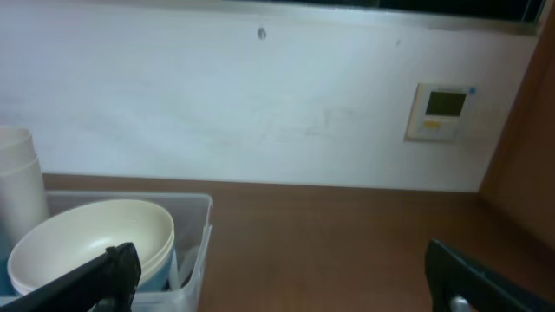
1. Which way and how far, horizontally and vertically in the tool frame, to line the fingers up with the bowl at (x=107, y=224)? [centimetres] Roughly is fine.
24 centimetres to the left; 19 centimetres down
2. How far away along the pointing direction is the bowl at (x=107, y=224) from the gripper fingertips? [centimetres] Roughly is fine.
25 centimetres
